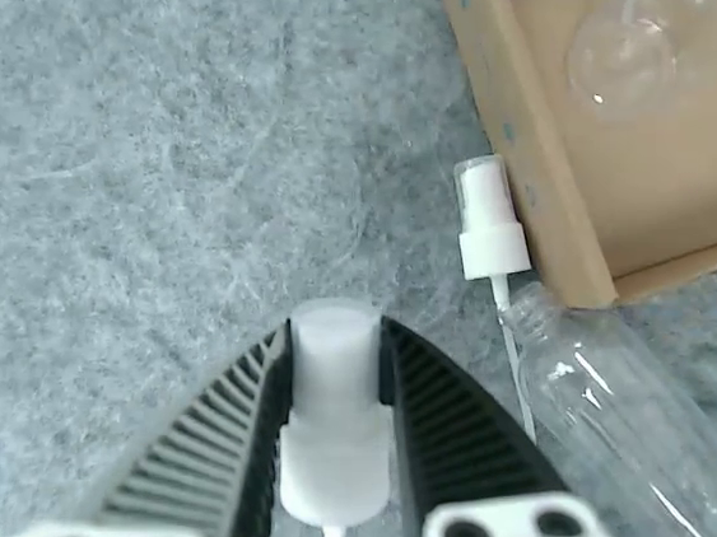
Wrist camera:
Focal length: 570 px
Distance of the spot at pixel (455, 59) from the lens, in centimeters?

Depth: 22.4cm.

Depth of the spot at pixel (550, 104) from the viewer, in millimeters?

220mm from the camera.

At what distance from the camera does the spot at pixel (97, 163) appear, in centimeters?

Maybe 22.8cm.

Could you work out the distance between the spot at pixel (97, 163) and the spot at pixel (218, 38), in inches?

2.7in

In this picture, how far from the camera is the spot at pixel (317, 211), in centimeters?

It's about 22.0cm away.

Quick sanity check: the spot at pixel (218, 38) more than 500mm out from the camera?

no

